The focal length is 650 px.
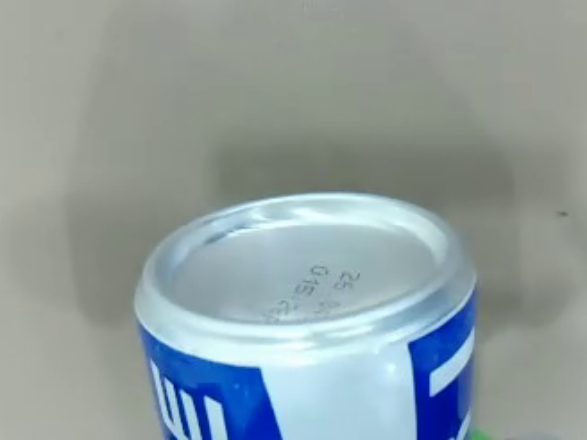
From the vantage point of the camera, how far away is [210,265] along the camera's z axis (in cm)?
10.0

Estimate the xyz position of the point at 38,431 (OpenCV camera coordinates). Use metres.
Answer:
(-0.074, 0.063, 0.175)

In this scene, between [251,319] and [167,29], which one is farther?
[167,29]

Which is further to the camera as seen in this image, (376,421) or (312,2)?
(312,2)

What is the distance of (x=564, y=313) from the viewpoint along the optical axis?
0.14m

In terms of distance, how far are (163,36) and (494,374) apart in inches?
4.30

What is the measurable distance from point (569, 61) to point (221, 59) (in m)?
0.07

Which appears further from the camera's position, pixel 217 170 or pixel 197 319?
pixel 217 170

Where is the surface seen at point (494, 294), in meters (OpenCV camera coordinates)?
(0.045, 0.017, 0.142)

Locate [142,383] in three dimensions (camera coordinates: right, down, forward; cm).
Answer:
(-3.9, 4.3, 16.3)

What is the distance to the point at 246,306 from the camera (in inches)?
3.61

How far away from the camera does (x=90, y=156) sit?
147 mm

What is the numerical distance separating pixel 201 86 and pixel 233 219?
4.3 centimetres

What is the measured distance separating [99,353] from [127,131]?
2.35 inches

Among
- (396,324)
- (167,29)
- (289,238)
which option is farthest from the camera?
(167,29)

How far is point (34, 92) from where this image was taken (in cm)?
14.4

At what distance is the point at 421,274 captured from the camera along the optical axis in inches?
3.67

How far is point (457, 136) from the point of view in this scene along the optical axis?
0.436ft

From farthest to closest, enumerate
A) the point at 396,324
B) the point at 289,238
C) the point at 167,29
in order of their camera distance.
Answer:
the point at 167,29 > the point at 289,238 > the point at 396,324

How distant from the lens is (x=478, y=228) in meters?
0.14

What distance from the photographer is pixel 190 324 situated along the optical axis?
3.32 inches

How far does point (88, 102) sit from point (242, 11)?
0.04 metres

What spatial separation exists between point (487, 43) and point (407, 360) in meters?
0.07
